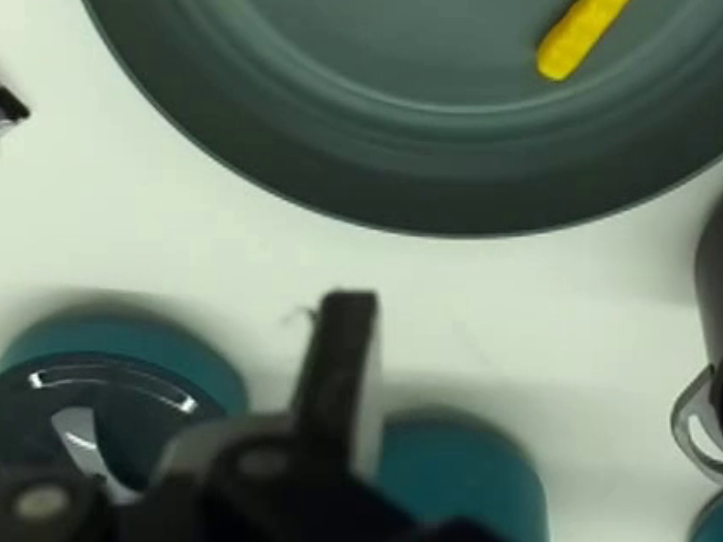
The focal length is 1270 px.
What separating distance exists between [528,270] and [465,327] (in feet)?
0.14

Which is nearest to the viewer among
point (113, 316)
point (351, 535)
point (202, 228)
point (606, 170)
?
point (351, 535)

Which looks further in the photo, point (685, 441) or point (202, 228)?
point (685, 441)

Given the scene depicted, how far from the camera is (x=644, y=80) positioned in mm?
438

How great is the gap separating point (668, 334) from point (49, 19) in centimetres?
28.0

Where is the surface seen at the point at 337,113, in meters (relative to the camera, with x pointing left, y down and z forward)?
(0.008, -0.058, 0.458)

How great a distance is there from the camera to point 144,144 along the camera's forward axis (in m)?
0.49

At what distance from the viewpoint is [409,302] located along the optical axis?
53.3 centimetres

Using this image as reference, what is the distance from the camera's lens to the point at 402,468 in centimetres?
54.4

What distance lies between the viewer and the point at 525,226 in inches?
17.80

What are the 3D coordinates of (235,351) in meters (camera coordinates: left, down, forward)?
(0.053, 0.034, 0.558)

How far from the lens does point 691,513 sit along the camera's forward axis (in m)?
0.61

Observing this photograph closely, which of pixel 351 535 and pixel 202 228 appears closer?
pixel 351 535

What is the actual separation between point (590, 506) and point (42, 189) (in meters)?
0.30

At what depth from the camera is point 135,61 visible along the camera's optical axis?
16.90 inches

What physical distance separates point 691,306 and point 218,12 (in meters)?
0.23

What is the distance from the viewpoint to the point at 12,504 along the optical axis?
0.11 m

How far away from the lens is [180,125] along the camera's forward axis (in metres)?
0.44

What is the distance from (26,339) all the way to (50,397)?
0.03m

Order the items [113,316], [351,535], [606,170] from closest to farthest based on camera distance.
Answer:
[351,535] → [606,170] → [113,316]

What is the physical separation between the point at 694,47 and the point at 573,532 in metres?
0.29

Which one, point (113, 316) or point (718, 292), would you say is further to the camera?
point (113, 316)

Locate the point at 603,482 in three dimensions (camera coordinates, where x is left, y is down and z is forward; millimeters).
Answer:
(-115, 100, 601)
